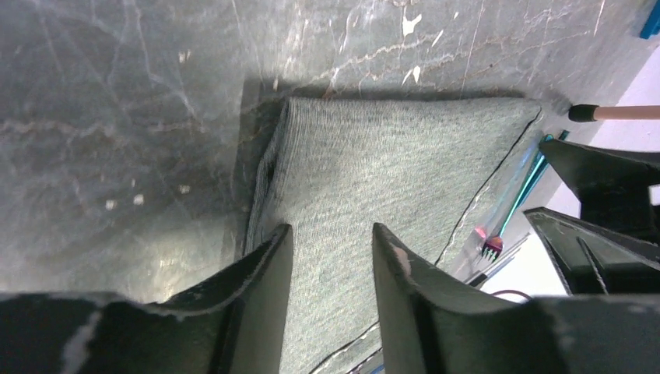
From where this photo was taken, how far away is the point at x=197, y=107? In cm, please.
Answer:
9.7 centimeters
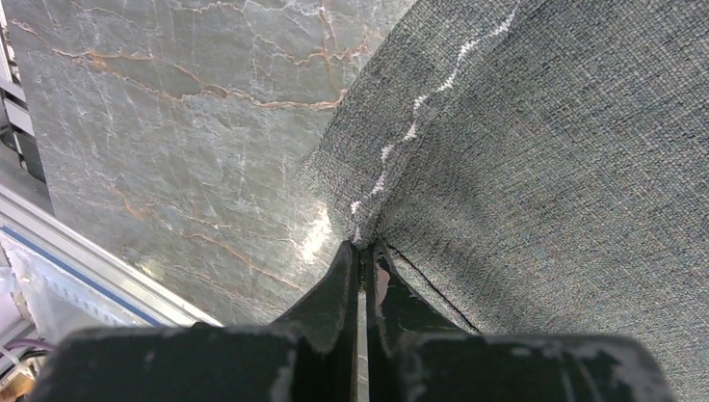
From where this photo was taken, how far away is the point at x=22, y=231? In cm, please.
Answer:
34.7 centimeters
